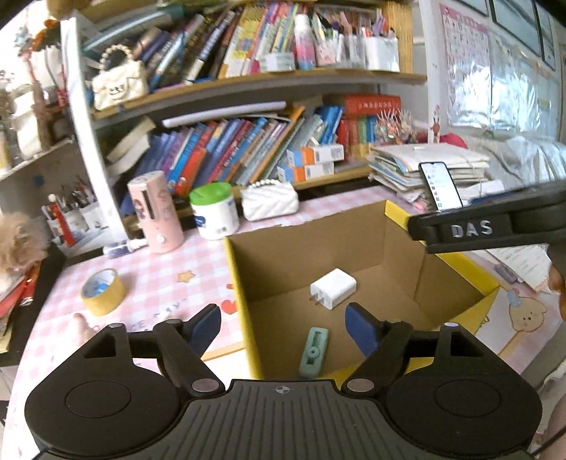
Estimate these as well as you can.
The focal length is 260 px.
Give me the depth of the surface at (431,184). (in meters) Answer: About 0.484 meters
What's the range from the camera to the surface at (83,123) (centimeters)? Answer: About 39.8 centimeters
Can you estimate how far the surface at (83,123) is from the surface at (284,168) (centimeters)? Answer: About 50.7 centimeters
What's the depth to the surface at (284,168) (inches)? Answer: About 26.2 inches
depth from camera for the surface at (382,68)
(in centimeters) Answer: About 54.3 centimeters
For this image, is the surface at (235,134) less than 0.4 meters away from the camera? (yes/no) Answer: No
